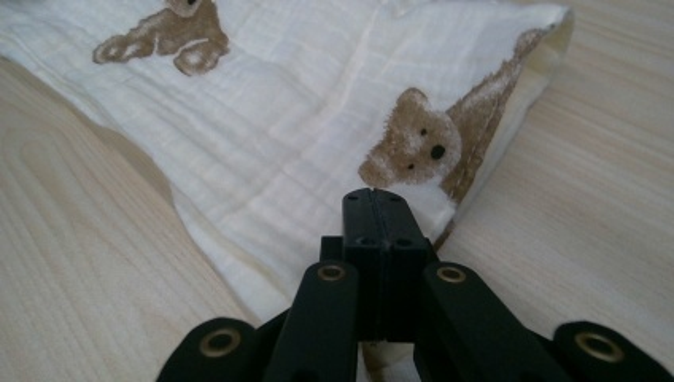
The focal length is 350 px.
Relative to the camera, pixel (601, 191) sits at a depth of 11.5 cm.
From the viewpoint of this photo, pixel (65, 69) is 17.4 cm away.
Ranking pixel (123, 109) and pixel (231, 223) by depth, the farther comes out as pixel (123, 109).
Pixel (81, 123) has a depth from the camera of 15.8 cm.
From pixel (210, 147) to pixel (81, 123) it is 6.9 cm.
